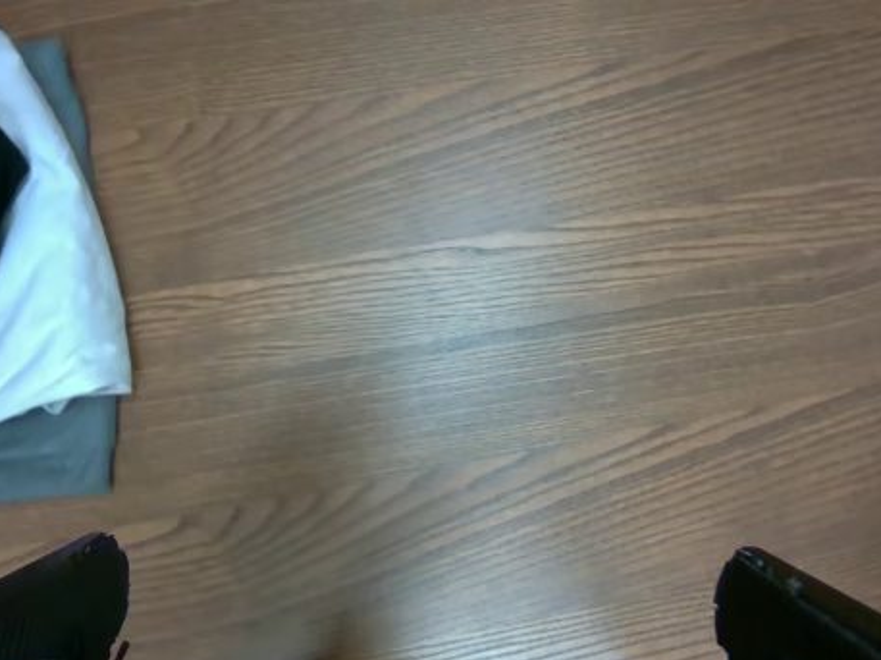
fingertip plane to the fabric @ <45, 354> = 27.3 centimetres.
L/R of the fabric @ <45, 354> w.r.t. gripper = Left.
